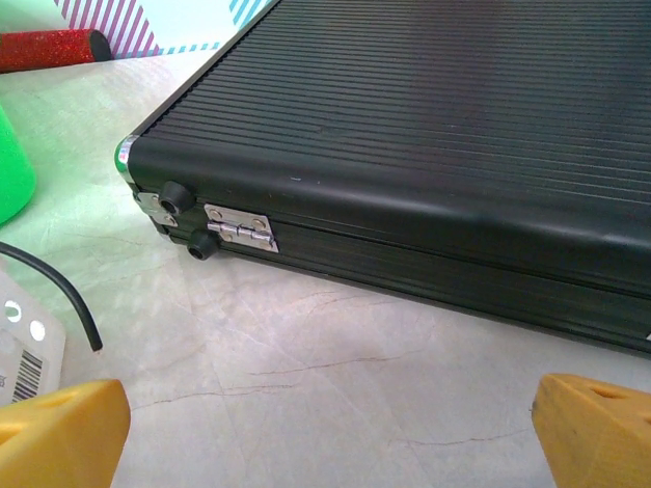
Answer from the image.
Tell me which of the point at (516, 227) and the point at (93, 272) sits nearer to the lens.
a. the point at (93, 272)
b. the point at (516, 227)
b
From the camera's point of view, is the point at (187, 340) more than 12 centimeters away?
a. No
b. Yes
b
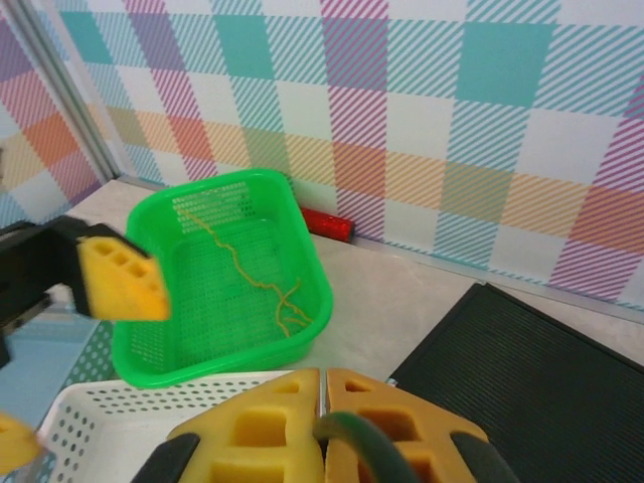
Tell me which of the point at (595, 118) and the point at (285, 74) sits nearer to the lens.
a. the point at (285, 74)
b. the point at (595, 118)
b
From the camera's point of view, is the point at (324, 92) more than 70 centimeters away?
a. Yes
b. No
b
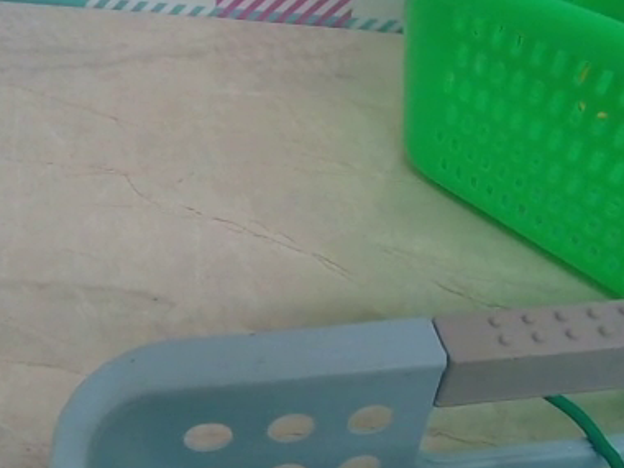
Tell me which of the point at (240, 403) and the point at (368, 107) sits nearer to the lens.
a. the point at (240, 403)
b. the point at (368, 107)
a
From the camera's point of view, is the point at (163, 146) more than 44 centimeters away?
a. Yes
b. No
b
